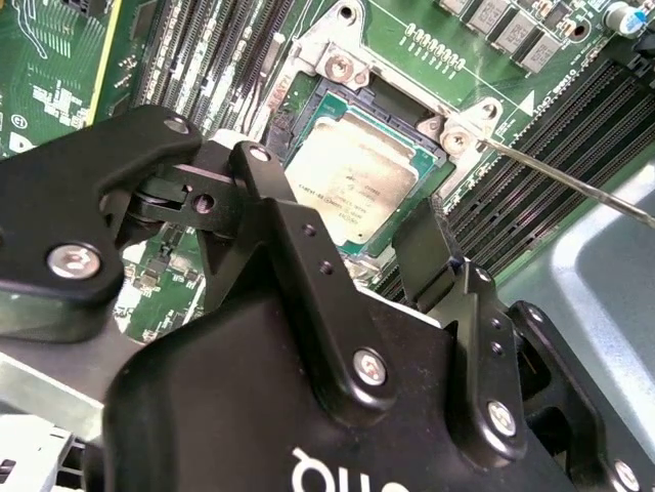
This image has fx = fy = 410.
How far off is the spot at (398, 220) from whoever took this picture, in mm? 162 millimetres
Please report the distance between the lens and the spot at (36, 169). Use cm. 7.0 centimetres
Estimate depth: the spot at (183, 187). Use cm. 10.2 centimetres
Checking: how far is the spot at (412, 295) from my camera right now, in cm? 13.3 centimetres
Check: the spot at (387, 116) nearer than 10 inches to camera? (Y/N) Y
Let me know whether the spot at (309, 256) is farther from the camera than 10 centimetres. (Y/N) N
